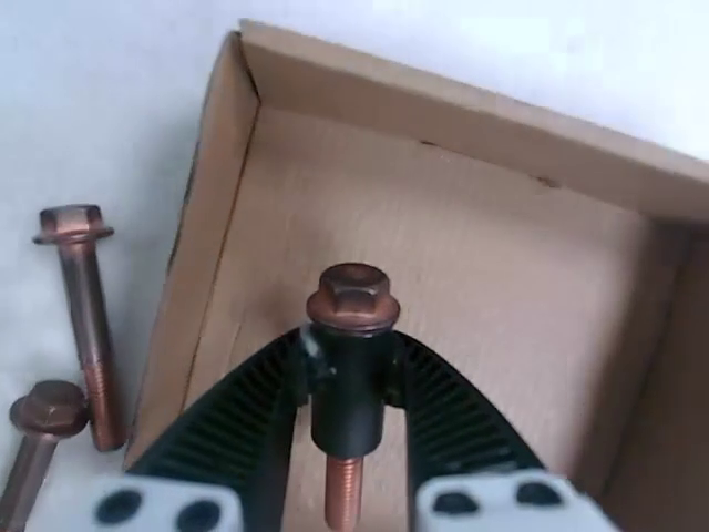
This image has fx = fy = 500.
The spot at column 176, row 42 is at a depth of 15.2 cm.
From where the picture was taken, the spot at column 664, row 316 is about 18.4 cm away.
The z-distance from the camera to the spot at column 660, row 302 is 18.3 cm.
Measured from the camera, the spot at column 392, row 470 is 17.9 cm away.
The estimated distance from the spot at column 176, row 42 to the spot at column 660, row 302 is 18.6 cm.
